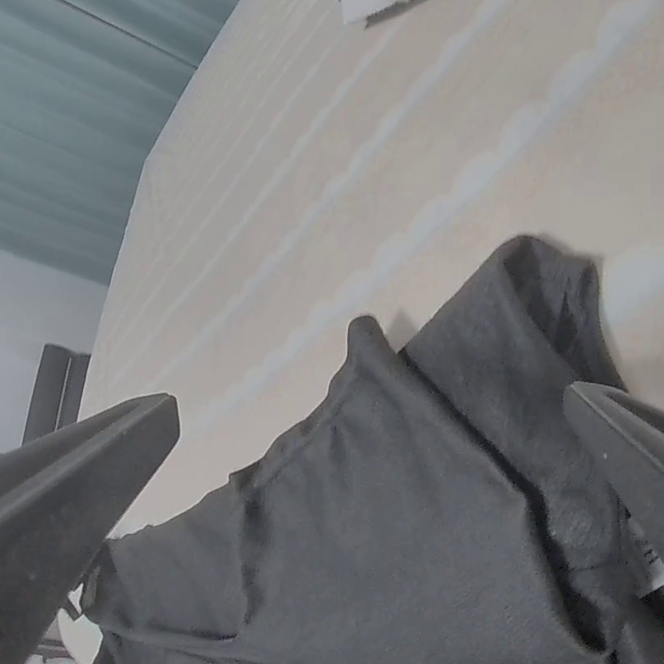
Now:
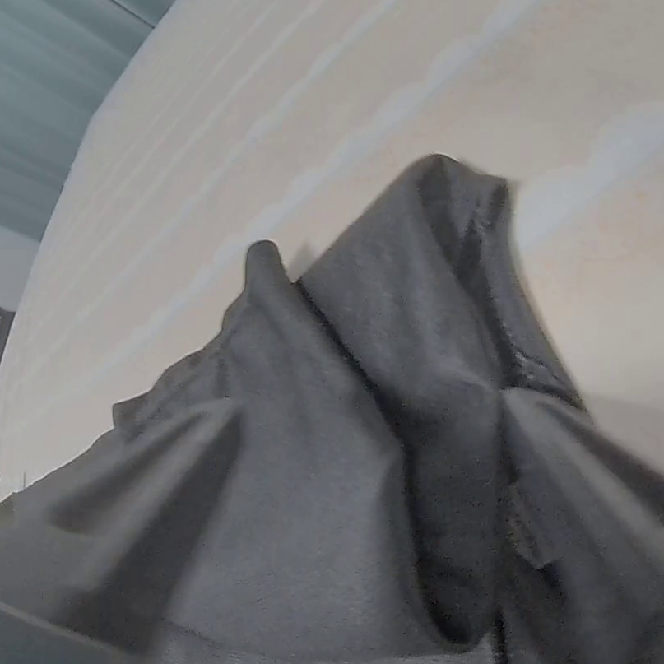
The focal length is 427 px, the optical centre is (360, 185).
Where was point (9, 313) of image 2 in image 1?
[81, 356]
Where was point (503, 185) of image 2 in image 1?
[589, 264]
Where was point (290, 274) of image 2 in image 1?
[393, 344]
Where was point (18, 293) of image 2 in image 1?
[90, 339]
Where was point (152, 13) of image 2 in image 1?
[188, 51]
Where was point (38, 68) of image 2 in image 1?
[84, 118]
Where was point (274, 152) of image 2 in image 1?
[353, 216]
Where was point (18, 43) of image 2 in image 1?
[62, 96]
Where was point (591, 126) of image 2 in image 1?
out of view
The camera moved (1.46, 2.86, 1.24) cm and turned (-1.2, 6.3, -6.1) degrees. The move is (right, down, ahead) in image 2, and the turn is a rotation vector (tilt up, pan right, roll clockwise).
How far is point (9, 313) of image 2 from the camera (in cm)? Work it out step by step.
Match in image 1: (81, 356)
Lens distortion: too large to triangulate
Estimated depth ~ 182.6 cm
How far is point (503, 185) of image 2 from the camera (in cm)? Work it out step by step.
Match in image 1: (589, 264)
Lens distortion: too large to triangulate
Estimated depth ~ 12.0 cm
